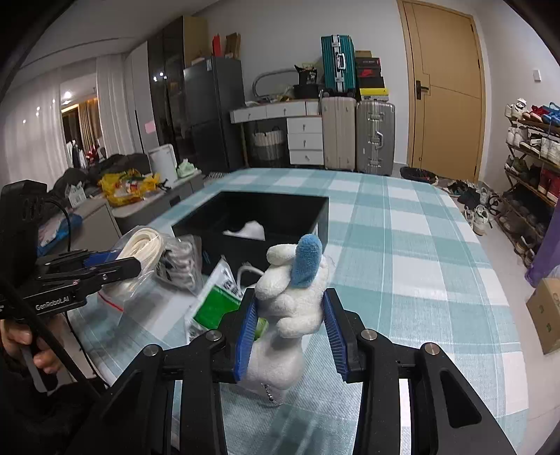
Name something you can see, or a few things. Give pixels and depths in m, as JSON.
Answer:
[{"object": "plush toy", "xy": [294, 305], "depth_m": 0.101}]

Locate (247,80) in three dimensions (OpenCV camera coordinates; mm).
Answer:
(-521, -1949, 2004)

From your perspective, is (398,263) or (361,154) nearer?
(398,263)

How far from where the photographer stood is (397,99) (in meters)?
1.645

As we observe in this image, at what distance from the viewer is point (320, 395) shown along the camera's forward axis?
14.2 centimetres

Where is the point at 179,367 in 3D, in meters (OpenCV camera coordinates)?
(-0.040, 0.045, 0.060)

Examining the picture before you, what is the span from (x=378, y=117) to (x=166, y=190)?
1654mm

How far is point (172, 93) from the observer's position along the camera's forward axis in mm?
1977

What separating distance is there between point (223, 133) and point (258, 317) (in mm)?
2416

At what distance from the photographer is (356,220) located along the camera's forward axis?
1.209 feet

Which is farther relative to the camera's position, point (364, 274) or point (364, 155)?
point (364, 155)

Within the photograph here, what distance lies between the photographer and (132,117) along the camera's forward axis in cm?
225.4

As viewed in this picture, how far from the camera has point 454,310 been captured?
0.615 ft

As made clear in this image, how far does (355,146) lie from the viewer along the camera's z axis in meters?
1.728

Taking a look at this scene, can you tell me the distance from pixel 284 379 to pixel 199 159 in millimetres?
2787

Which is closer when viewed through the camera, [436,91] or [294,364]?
[294,364]

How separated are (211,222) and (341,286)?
0.210m

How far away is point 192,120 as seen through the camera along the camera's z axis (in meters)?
2.083
